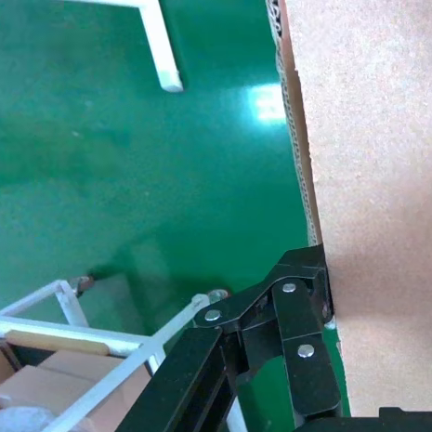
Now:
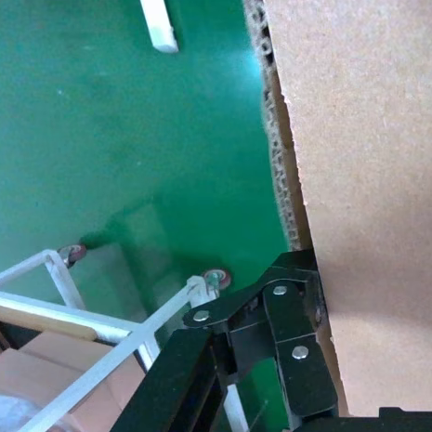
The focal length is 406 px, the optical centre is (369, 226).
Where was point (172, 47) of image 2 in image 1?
[178, 87]
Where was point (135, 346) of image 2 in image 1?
[145, 357]
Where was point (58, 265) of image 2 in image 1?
[68, 294]
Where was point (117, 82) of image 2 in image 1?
[127, 120]
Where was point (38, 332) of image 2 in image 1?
[52, 352]
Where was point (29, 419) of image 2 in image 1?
[48, 424]
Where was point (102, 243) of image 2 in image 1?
[109, 274]
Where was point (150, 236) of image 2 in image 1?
[156, 264]
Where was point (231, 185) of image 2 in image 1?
[233, 209]
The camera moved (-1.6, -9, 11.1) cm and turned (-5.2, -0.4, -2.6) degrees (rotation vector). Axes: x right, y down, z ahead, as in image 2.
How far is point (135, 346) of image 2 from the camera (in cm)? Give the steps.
In image 1: (145, 357)
Lens distortion: small
Without the rotation = (145, 357) rotated by (5.2, 0.4, 2.6) degrees = (149, 307)
Parallax in y = 307 − 346 = -39 px
Pixels from centre = 307 − 226 = 81 px
Depth = (focal length × move down − pixels from centre × move ahead) / parallax = (406 × (-9) − 81 × 11.1) / (-39) = (-3654 − 899.1) / (-39) = -4553.1 / (-39) = 116.7 cm
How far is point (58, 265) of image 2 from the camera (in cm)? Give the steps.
In image 1: (68, 294)
Lens distortion: too large to triangulate
Depth by eye ≈ 187.3 cm
